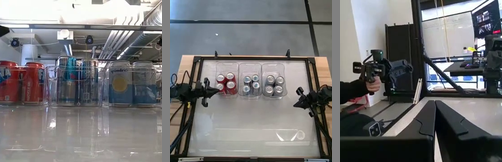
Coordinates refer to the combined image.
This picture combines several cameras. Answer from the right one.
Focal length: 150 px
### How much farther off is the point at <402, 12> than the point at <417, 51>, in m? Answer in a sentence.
It's 2.88 meters farther away.

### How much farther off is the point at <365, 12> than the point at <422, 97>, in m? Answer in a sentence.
It's 2.40 meters farther away.

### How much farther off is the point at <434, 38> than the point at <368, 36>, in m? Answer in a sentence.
It's 0.53 meters farther away.

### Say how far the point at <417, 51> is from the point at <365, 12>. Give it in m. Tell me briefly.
Looks like 3.03 meters.

